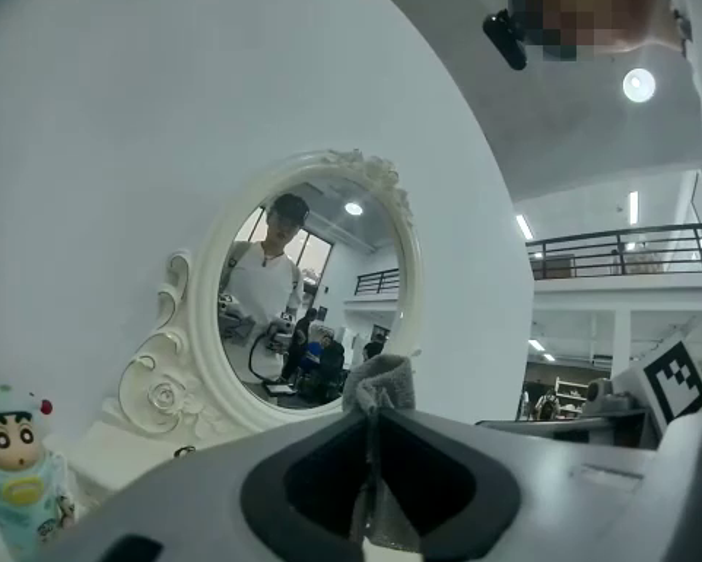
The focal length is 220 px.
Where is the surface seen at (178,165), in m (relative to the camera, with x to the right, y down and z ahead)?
(-0.306, -0.211, 0.323)

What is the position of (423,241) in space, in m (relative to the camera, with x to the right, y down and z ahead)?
(0.223, -0.124, 0.657)

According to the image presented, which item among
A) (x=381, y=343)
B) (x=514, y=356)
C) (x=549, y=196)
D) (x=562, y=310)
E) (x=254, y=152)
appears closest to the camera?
(x=254, y=152)

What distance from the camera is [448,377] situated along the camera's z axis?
69.3 centimetres

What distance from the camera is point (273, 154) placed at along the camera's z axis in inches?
16.60

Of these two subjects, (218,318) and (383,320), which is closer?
(218,318)

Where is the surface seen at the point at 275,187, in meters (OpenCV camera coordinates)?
(-0.155, -0.192, 0.431)

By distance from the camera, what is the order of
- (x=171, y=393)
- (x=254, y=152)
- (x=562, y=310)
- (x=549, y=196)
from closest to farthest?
(x=171, y=393)
(x=254, y=152)
(x=562, y=310)
(x=549, y=196)

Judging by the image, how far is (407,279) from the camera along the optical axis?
24.41 inches

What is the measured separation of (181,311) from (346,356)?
376 mm

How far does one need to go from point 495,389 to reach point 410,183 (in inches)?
43.74

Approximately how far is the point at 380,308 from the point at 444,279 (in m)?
0.267

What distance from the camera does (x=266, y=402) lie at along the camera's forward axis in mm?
408

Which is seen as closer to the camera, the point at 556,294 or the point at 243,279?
the point at 243,279

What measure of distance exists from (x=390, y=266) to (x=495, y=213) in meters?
0.890

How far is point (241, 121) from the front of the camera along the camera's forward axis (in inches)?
15.19

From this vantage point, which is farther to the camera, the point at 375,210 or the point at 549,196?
the point at 549,196

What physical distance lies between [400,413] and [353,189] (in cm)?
56.2

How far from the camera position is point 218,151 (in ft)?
1.188

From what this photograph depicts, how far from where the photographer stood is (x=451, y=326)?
0.715m

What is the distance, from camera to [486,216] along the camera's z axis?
39.06 inches

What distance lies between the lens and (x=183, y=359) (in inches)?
12.05

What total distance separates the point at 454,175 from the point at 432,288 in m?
0.521
